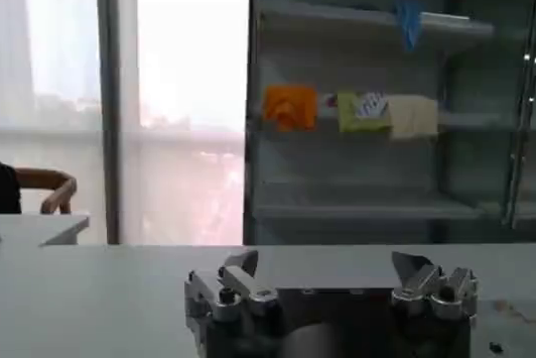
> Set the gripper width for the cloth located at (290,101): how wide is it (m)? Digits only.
0.18
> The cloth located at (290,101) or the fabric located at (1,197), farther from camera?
fabric
